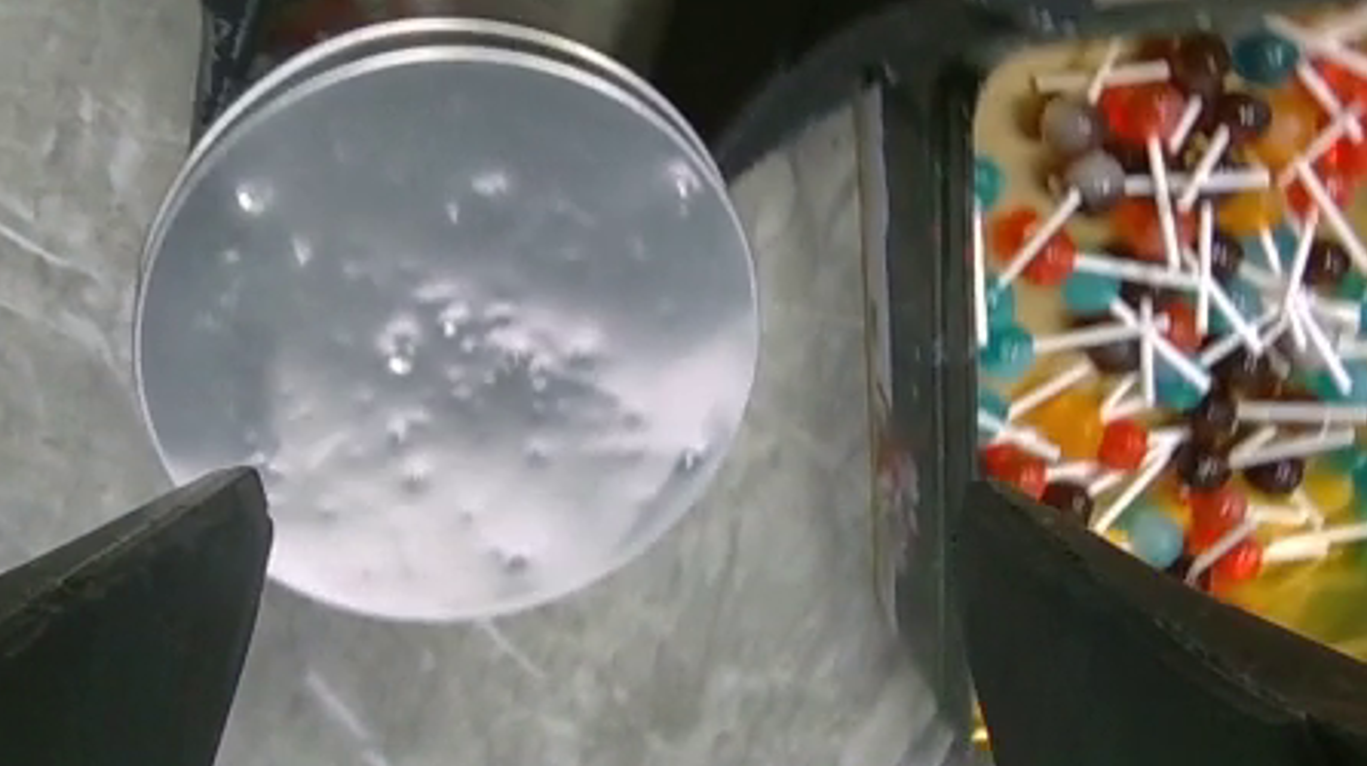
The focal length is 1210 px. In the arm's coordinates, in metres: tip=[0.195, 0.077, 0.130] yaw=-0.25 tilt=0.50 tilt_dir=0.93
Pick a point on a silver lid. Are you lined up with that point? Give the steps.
Silver lid: pixel (445, 295)
Spot straight below the gripper: (576, 423)
Error right in the picture ≈ -0.016 m
Error up in the picture ≈ 0.020 m
Picture right, in the arm's axes = (cos(yaw), sin(yaw)) = (cos(-0.25), sin(-0.25)) = (0.969, -0.247)
Picture up, in the arm's axes = (-sin(yaw), cos(yaw)) = (0.247, 0.969)
Move = error right · picture right + error up · picture up = -0.016 · (0.969, -0.247) + 0.020 · (0.247, 0.969) = (-0.011, 0.023) m
New position = tip + move = (0.195, 0.077) + (-0.011, 0.023) = (0.184, 0.100) m
Distance to move = √((-0.011)² + 0.023²) = 0.025 m
Lined up (within 0.02 m)? 0.025 ≥ 0.02, so no
